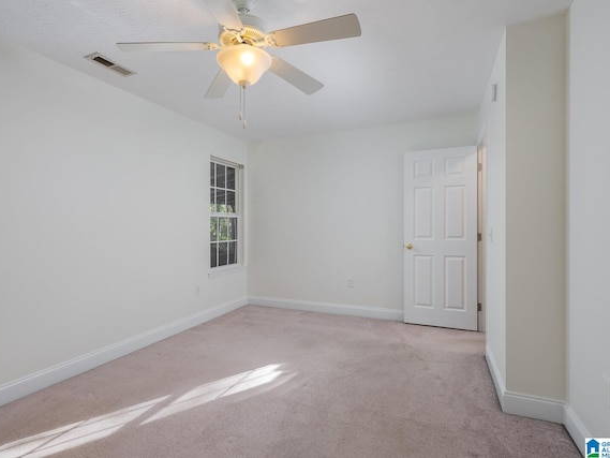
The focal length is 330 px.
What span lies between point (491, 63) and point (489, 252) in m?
1.50

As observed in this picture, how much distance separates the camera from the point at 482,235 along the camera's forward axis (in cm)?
374

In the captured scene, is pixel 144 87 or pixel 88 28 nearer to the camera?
pixel 88 28

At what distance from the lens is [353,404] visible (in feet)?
7.15

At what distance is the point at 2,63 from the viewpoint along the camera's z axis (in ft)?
7.04

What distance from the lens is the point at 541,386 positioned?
205 cm

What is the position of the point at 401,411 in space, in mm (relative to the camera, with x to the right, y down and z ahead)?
(614, 1166, 2107)

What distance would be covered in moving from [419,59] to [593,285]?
189 cm

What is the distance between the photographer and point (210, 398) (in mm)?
2233

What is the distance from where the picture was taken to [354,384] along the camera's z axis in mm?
2467

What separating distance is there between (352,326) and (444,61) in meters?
2.85

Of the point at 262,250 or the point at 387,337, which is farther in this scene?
the point at 262,250

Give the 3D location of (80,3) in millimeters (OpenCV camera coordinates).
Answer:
(-1282, -1286, 1818)

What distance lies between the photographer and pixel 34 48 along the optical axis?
7.44ft

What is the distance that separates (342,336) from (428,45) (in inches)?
110

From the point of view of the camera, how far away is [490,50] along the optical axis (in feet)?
7.98

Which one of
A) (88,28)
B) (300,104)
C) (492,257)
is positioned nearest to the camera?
(88,28)

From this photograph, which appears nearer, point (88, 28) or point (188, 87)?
point (88, 28)

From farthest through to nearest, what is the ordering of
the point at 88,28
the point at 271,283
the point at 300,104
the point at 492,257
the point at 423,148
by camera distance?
the point at 271,283
the point at 423,148
the point at 300,104
the point at 492,257
the point at 88,28

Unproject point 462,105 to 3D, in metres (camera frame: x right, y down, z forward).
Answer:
(1.68, -1.32, 3.55)

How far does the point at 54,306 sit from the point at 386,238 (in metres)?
3.51

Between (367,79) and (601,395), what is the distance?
260 centimetres

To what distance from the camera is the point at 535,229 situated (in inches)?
81.5
